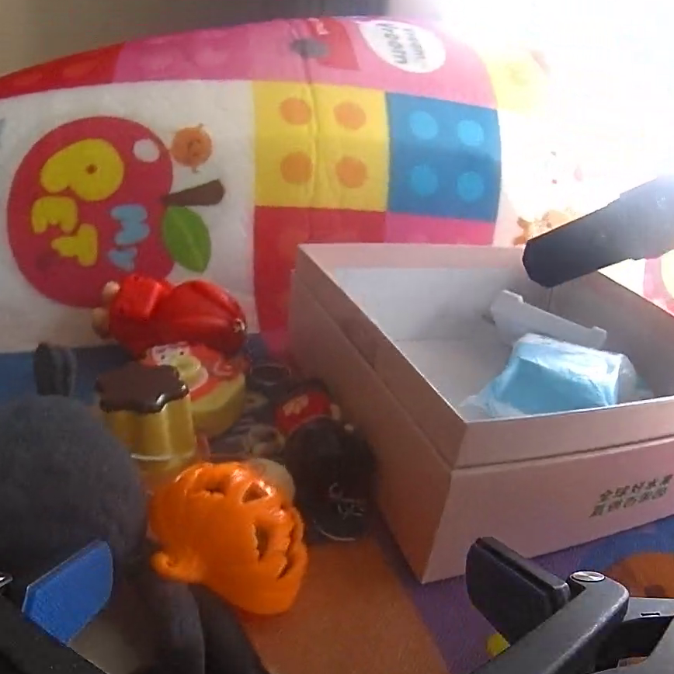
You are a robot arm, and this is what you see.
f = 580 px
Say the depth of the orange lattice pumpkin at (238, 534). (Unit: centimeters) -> 17.3 cm, roughly.
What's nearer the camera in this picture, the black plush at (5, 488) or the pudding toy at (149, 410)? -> Should be the black plush.
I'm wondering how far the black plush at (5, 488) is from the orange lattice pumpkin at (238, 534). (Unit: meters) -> About 0.071 m apart.
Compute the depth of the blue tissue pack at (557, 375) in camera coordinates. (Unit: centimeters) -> It's roughly 24.8 cm from the lens.
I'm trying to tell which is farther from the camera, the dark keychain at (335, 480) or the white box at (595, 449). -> The dark keychain is further.
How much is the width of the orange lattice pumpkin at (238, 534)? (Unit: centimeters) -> 5.5 cm
